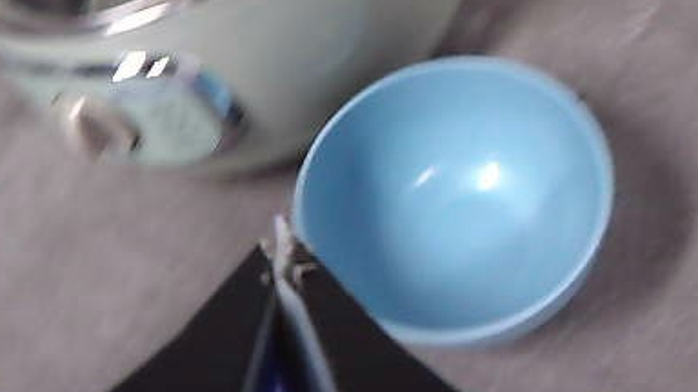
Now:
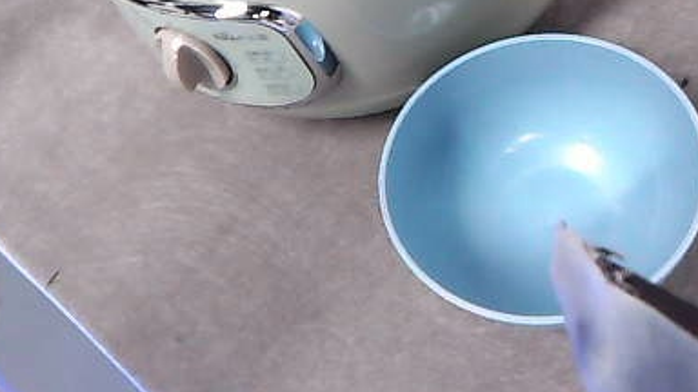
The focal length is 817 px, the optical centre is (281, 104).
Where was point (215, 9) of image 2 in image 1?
[113, 71]
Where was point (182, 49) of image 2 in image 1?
[83, 114]
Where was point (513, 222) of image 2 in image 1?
[433, 252]
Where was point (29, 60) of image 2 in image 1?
out of view
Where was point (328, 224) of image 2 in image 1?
hidden
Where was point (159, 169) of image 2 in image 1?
[76, 250]
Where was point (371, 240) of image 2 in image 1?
hidden
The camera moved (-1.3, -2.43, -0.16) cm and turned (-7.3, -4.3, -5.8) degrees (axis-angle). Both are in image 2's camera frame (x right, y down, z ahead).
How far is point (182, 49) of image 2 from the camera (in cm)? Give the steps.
Match in image 1: (83, 114)
Lens distortion: small
Without the rotation = (83, 114) rotated by (7.3, 4.3, 5.8) degrees = (151, -7)
Disparity in y = -7 − 49 = -56 px
Pixels from centre = -7 − 104 = -111 px
Depth = (focal length × move down − pixels from centre × move ahead) / disparity = (817 × (-2.43) − (-111) × (-0.16)) / (-56) = (-1985.31 − 17.76) / (-56) = -2003.07 / (-56) = 35.8 cm
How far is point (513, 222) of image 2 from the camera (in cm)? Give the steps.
Match in image 1: (433, 252)
Lens distortion: small
Without the rotation = (433, 252) rotated by (7.3, 4.3, 5.8) degrees = (484, 166)
Disparity in y = 166 − 222 = -56 px
Pixels from centre = 166 − 104 = 62 px
Depth = (focal length × move down − pixels from centre × move ahead) / disparity = (817 × (-2.43) − 62 × (-0.16)) / (-56) = (-1985.31 − (-9.92)) / (-56) = -1975.39 / (-56) = 35.3 cm
